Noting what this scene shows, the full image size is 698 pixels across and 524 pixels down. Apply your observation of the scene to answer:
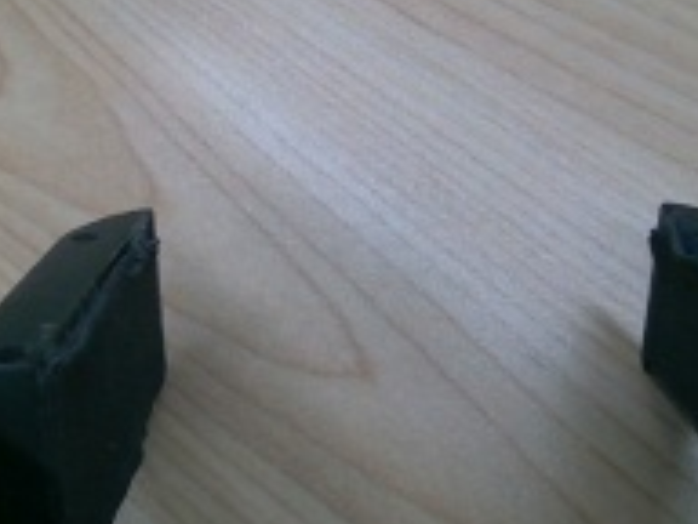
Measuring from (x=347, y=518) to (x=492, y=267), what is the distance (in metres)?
0.040

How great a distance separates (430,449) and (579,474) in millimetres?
19

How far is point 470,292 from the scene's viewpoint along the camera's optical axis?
0.367ft

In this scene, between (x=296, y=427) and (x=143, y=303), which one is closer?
(x=143, y=303)

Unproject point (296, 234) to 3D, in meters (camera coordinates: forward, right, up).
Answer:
(0.116, -0.008, 0.004)

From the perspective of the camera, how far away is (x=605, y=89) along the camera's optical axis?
5.06 inches

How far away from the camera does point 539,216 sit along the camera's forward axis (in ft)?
0.386

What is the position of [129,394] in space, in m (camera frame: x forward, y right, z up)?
(0.079, -0.022, -0.013)

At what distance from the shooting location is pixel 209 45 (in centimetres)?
13.1

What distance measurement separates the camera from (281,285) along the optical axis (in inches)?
4.41

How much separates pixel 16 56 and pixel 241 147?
4.3 centimetres

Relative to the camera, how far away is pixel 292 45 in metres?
0.132

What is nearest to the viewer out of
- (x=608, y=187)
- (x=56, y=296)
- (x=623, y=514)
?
(x=56, y=296)

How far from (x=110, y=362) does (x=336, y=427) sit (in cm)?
3.7

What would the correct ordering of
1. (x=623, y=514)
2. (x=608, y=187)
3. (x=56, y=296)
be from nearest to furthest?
(x=56, y=296), (x=623, y=514), (x=608, y=187)

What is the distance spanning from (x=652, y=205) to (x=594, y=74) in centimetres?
2.6

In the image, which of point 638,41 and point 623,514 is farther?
point 638,41

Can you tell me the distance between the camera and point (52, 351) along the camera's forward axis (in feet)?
0.208

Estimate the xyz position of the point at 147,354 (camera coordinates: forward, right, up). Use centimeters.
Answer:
(8.5, -2.2, -1.0)

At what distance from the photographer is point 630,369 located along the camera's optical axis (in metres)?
0.107

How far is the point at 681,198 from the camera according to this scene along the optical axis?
0.119m

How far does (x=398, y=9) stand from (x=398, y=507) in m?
0.083

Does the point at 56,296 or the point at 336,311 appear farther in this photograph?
the point at 336,311
